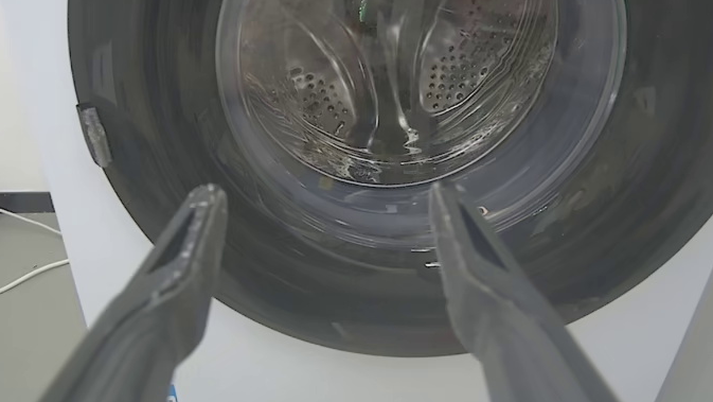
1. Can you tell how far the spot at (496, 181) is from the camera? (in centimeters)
46.2 centimeters
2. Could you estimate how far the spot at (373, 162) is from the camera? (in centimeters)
48.0 centimeters
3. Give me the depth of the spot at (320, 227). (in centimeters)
45.9 centimeters
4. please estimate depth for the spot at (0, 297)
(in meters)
0.911 meters
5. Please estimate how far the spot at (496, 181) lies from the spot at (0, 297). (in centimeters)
90.3 centimeters
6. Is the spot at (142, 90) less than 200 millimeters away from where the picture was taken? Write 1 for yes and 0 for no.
0
